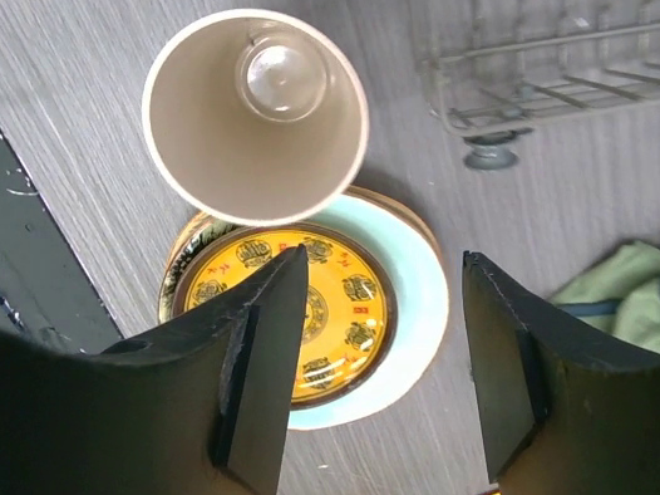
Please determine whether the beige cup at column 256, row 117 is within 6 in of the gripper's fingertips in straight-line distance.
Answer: no
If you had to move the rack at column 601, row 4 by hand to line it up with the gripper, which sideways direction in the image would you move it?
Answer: left
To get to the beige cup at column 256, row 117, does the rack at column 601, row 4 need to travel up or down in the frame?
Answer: down
